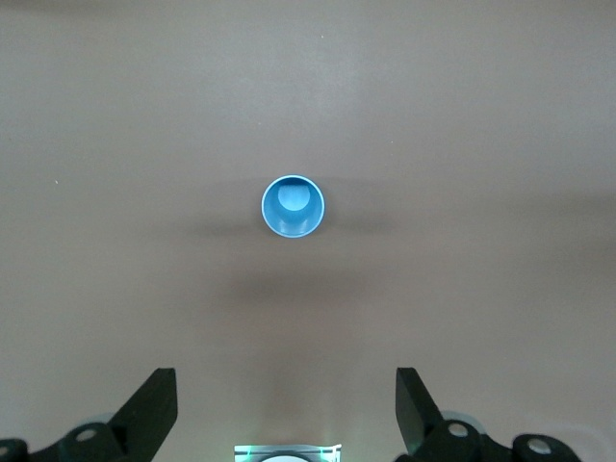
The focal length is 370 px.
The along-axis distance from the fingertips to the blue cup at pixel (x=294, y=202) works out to 0.407 meters.
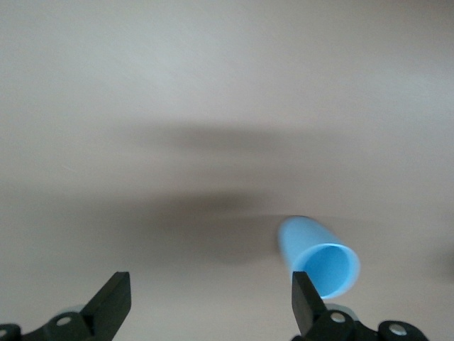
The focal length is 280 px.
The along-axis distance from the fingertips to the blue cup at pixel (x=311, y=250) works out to 0.151 meters.
